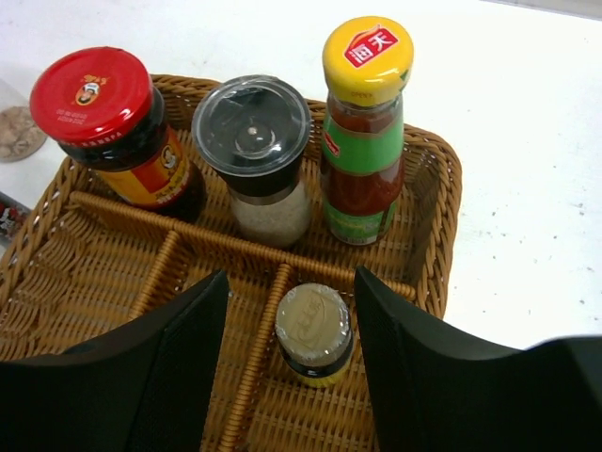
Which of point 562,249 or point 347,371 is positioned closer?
point 347,371

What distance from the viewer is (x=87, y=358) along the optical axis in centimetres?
6.6

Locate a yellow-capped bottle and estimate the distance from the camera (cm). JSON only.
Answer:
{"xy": [365, 122], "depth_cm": 15.2}

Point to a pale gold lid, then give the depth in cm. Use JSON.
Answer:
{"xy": [313, 330], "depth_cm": 13.4}

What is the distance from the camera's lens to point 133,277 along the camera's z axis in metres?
0.300

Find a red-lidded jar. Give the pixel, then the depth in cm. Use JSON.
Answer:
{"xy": [103, 113], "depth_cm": 19.6}

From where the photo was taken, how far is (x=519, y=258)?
305 millimetres

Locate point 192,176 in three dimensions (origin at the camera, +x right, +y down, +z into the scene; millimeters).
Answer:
(-86, -41, 288)

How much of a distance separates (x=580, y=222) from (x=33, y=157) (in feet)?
1.675

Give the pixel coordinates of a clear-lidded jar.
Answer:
(252, 141)

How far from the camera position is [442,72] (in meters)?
0.382

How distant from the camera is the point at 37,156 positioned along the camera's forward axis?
0.359 m

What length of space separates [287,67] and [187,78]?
123mm

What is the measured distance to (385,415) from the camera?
96 millimetres

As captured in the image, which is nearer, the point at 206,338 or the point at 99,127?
the point at 206,338

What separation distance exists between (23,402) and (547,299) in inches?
13.33

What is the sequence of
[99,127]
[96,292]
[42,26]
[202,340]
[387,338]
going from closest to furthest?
[387,338]
[202,340]
[99,127]
[96,292]
[42,26]

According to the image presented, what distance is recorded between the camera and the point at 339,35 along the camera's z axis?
0.444ft

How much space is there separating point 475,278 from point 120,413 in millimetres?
293

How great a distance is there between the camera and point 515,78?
0.377 meters

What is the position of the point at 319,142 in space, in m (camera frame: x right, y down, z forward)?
(0.014, -0.073, 0.312)
